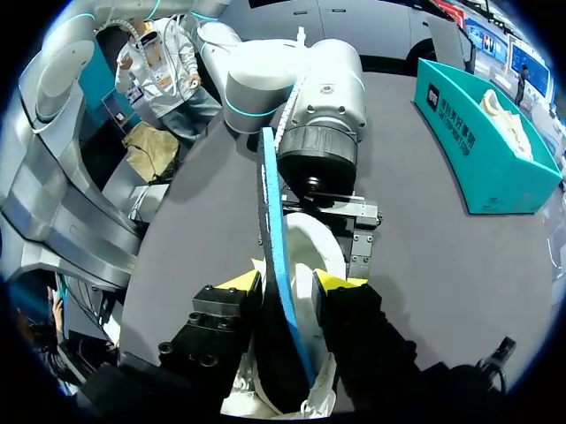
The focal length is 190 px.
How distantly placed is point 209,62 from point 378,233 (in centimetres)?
43.6

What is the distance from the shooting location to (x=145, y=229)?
67.6 centimetres

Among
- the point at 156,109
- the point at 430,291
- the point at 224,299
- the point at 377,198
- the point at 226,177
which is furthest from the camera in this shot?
the point at 156,109

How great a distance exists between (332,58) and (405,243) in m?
0.27

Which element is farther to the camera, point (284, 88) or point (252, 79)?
point (284, 88)

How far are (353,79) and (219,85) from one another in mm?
244

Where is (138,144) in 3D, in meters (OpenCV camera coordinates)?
(-1.475, -0.585, 1.356)

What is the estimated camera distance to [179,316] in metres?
0.21

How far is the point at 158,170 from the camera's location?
4.428 feet

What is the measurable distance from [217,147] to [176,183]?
0.440 feet

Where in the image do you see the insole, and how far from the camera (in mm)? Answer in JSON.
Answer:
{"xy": [276, 230], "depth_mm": 98}

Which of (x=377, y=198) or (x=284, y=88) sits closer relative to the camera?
(x=284, y=88)

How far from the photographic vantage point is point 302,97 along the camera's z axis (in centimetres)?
19.9

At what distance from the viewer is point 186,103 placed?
98.6 cm

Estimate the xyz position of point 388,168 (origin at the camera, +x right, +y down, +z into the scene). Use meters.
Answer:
(0.173, -0.060, 0.283)

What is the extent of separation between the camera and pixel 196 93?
97.9 centimetres

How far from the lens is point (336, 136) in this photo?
0.13 meters

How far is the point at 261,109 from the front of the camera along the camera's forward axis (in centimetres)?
26.2
